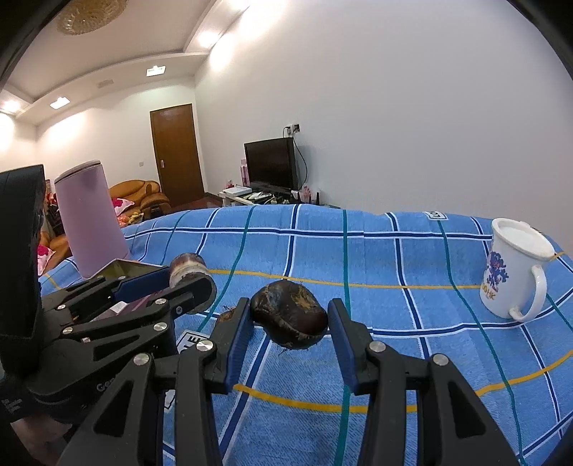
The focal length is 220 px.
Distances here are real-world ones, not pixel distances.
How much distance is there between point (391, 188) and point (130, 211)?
3.32 meters

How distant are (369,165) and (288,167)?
0.69 meters

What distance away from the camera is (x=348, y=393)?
0.14 m

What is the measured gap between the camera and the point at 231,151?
8.958ft

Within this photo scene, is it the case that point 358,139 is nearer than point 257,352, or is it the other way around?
point 257,352

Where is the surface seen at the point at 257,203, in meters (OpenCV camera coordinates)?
(-0.268, -0.367, 1.816)

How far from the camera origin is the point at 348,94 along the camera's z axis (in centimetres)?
113.7

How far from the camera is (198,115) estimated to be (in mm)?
3432

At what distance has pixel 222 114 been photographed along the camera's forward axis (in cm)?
262.0

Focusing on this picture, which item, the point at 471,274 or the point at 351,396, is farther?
the point at 471,274

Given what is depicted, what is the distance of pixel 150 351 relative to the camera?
0.240 feet

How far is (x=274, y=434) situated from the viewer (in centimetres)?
11.2

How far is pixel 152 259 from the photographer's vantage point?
36.4cm

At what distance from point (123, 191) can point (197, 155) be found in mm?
1675

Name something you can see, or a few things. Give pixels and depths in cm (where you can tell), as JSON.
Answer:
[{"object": "white printed mug", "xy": [512, 269]}, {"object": "dark brown round fruit", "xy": [290, 319], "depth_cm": 10.3}, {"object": "purple tumbler", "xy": [90, 222]}]

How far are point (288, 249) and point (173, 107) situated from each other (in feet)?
14.95

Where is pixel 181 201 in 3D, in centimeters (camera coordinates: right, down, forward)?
(-217.9, -91.1, 397.4)
